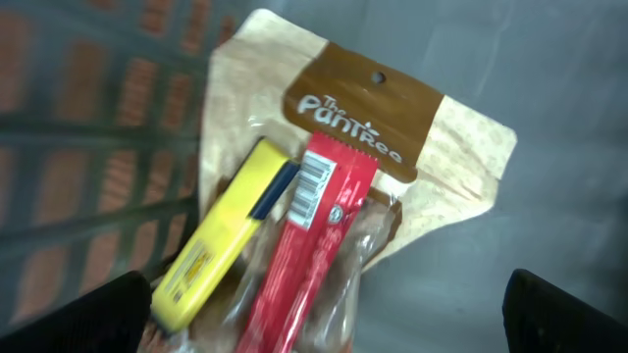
**From the camera, how far is pixel column 444, row 296? Reply in plain English.**
Relative to the camera, pixel column 444, row 296 sits at a depth of 18.1 centimeters.

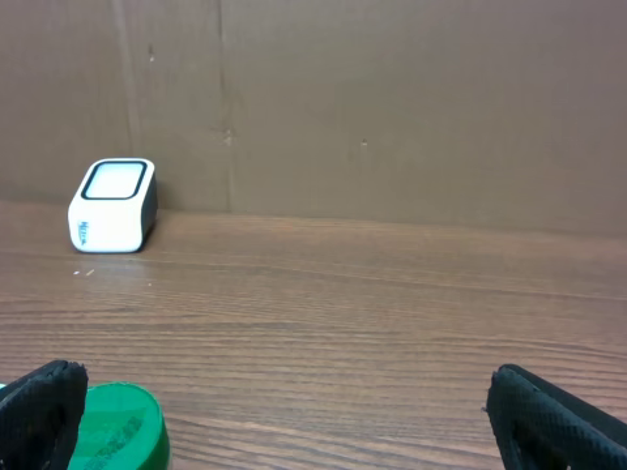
**From the camera, how far is pixel column 455, row 135? Reply in plain English.**
Relative to the camera, pixel column 455, row 135 sits at a depth of 56.9 centimeters.

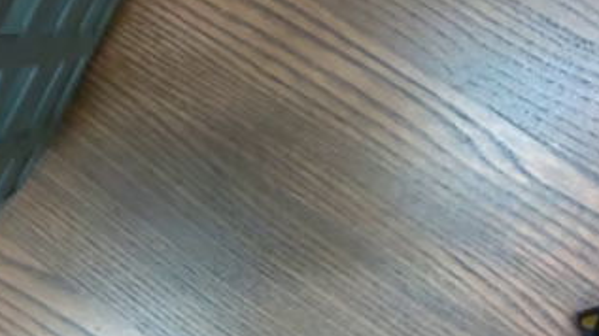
**From the camera, how far is pixel column 76, row 46? Reply in plain English.**
Relative to the camera, pixel column 76, row 46 sits at a depth of 19.2 centimeters.

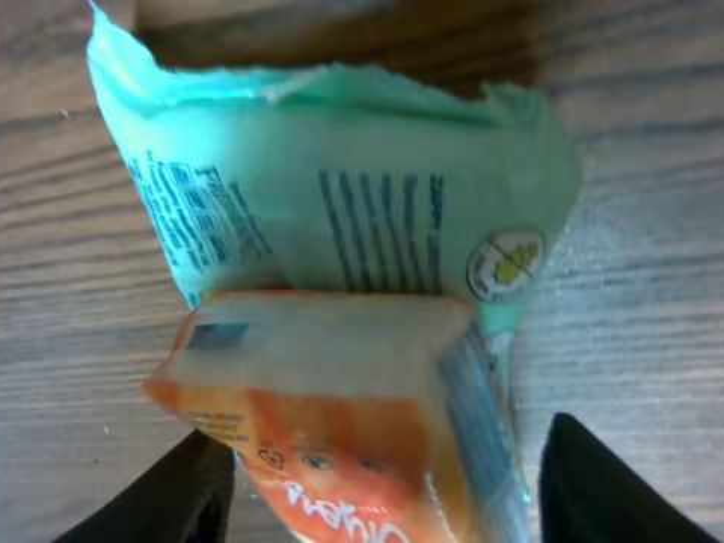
**From the camera, how far is pixel column 685, row 309? Reply in plain English.**
Relative to the camera, pixel column 685, row 309 sits at a depth of 10.6 centimeters.

